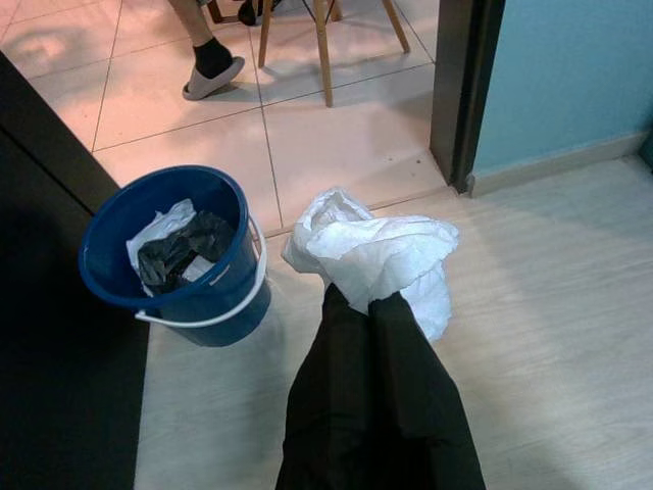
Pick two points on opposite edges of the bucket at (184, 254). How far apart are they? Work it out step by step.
True size ≈ 28.1 cm
Opposite edges: (151, 321), (225, 173)
Size in pixels = √((225 - 151)² + (321 - 173)²) = 165 px
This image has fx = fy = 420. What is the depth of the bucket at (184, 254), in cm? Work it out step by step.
Distance from the camera = focal length × true size / size in pixels = 420 × 28.1 / 165 = 71.5 cm
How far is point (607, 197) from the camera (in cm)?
92.2
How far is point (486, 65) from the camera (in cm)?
71.5
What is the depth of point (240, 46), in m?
1.483
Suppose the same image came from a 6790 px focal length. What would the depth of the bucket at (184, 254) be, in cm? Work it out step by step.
Distance from the camera = focal length × true size / size in pixels = 6790 × 28.1 / 165 = 1156.4 cm
